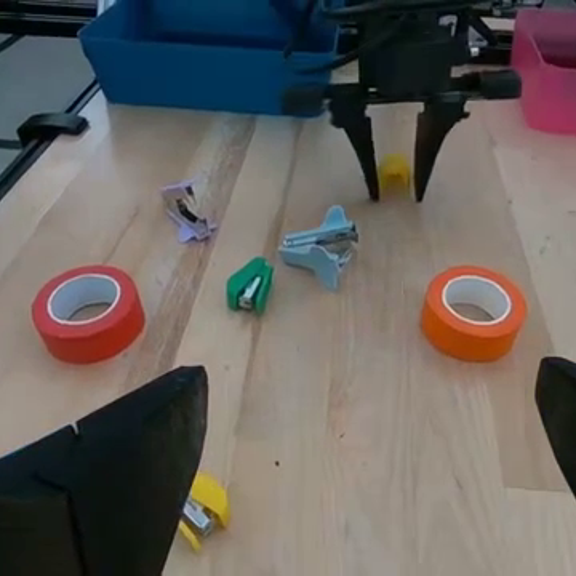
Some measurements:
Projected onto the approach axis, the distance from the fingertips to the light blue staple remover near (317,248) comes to 24.1 cm.
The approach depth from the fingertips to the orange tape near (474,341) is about 18.0 cm.
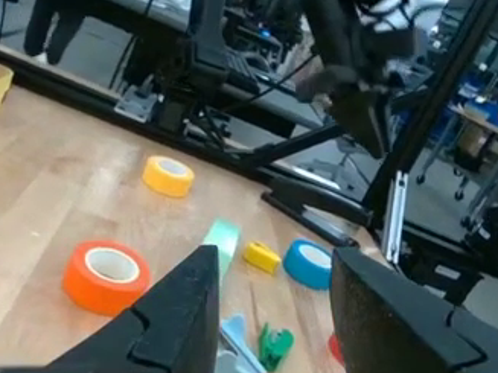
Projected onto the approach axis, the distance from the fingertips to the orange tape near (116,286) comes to 21.3 cm.
